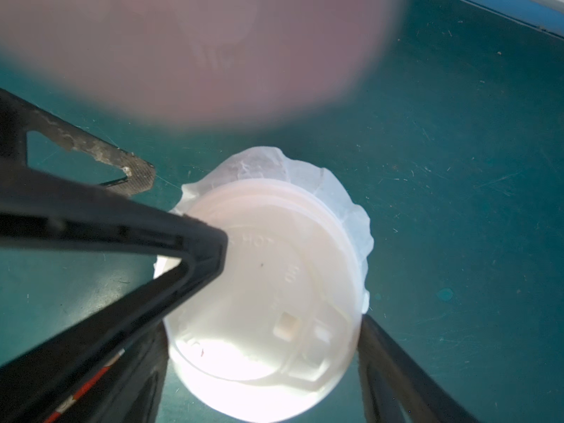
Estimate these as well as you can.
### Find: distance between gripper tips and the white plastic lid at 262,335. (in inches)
0.3 in

